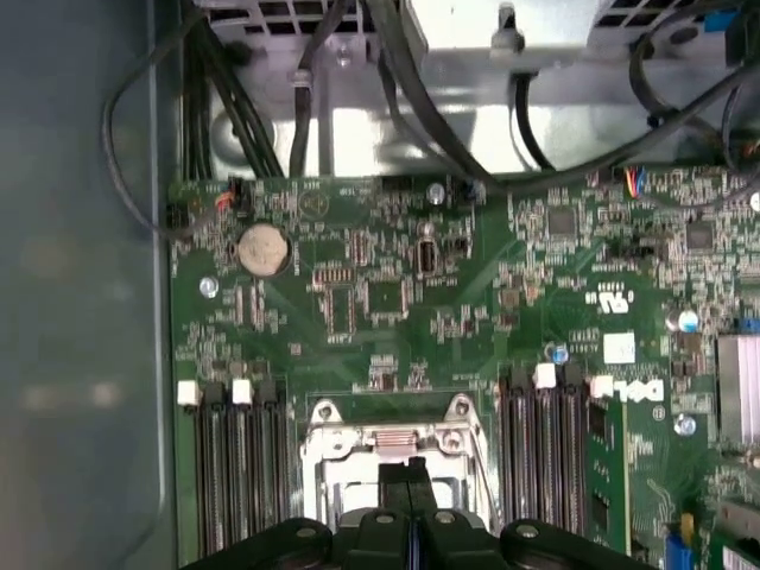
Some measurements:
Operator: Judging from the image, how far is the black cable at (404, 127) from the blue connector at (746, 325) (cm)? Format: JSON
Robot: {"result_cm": 16.4}
